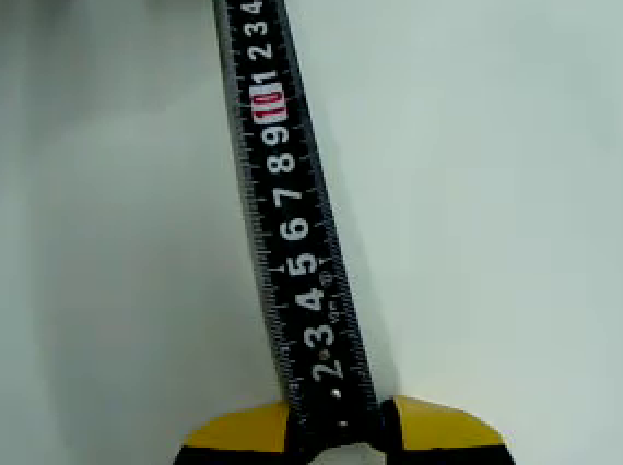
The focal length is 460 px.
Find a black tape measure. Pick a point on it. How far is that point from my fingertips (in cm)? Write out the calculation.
Where the fingertips would meet: pixel (362, 394), depth ≈ 12.5 cm
Black tape measure: pixel (304, 289), depth ≈ 11.9 cm
Forward = object depth − fingertip depth = 11.9 − 12.5 = -0.6 cm
Right of the fingertips ≈ -1.6 cm
Down from the fingertips ≈ -3.4 cm
Distance = √(forward² + right² + down²) = √((-0.6)² + (-1.6)² + (-3.4)²) = 3.8 cm
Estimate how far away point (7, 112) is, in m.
0.157
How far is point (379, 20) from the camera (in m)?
0.159
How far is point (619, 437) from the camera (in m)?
0.117
